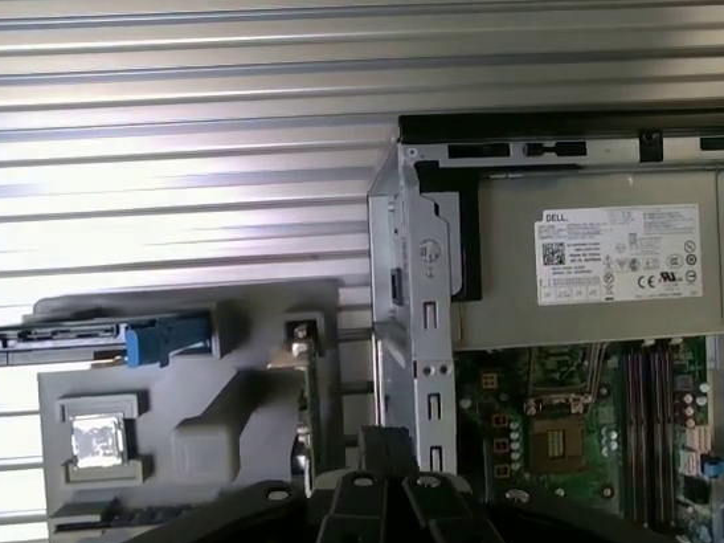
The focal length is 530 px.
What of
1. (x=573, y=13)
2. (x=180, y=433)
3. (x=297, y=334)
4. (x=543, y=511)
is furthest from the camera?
(x=573, y=13)

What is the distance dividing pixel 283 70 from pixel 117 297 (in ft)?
0.672

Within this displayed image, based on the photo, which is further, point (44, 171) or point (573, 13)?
point (573, 13)

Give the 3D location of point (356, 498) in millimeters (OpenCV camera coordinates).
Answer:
(-1, 46, 104)

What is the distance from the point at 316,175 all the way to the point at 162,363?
0.190 metres

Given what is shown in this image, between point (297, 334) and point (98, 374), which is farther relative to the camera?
point (98, 374)

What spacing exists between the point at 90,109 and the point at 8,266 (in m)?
0.129

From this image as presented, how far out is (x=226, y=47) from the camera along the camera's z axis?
37.9 cm

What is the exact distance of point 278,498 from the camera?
10.5 centimetres

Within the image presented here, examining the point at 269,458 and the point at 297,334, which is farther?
the point at 269,458

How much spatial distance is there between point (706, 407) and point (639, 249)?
22.1 cm

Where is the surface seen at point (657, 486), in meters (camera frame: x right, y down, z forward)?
(0.217, 0.158, 0.384)

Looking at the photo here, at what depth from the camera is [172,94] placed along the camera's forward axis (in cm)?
37.7

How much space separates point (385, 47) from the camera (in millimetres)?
387

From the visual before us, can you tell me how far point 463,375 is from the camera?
1.234 ft

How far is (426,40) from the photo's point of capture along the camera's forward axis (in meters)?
0.389

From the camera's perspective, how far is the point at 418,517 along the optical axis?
0.099m

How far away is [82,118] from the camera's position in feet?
1.222

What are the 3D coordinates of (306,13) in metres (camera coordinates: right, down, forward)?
(-0.041, -0.188, 0.383)

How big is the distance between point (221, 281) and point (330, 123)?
0.140 m

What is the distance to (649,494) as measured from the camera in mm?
384

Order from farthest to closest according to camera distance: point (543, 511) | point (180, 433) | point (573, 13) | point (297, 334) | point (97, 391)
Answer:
point (573, 13) > point (97, 391) > point (297, 334) > point (180, 433) > point (543, 511)

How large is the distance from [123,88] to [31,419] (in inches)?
9.82
